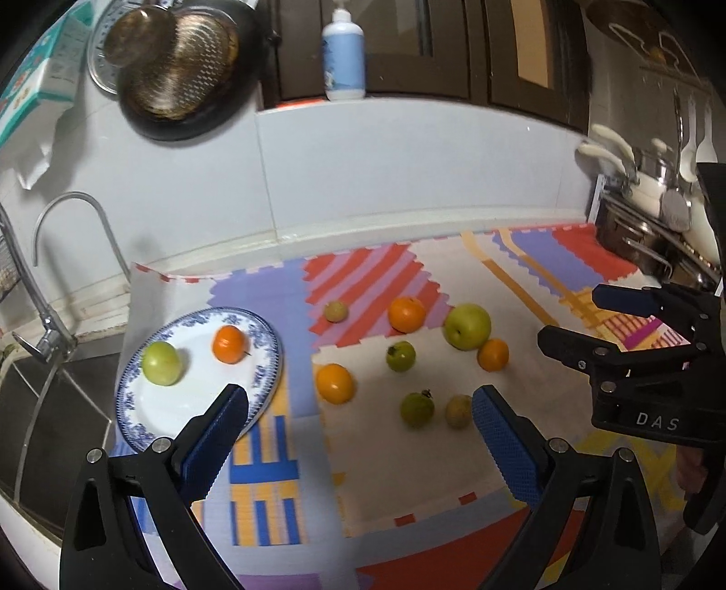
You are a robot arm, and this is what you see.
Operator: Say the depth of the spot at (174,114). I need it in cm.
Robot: I'd say 23.3 cm.
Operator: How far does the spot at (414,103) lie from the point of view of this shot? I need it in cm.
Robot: Roughly 32.8 cm from the viewpoint.
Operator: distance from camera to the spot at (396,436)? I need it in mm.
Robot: Somewhere near 216 mm.
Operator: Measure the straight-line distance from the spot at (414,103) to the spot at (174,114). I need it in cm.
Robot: Somewhere around 33.7 cm.
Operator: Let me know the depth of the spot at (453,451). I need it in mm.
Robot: The spot at (453,451) sits about 199 mm away.
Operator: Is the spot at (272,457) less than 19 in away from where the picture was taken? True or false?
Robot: true
